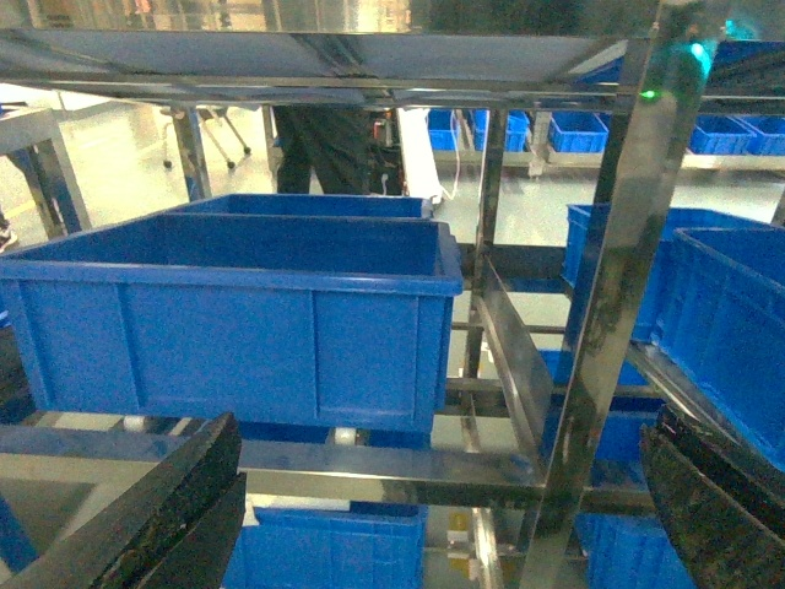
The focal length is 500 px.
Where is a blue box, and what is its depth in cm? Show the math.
Position in the image: (271, 319)
Edges: (9, 307), (449, 327)
Size in the image = √((449 - 9)² + (327 - 307)²) = 440 px
Actual size ≈ 43.8 cm
Depth = focal length · actual size / size in the image = 500 · 43.8 / 440 = 49.8 cm
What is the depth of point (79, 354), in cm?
51.3
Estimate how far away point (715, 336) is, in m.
0.566
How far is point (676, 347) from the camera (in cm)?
64.8
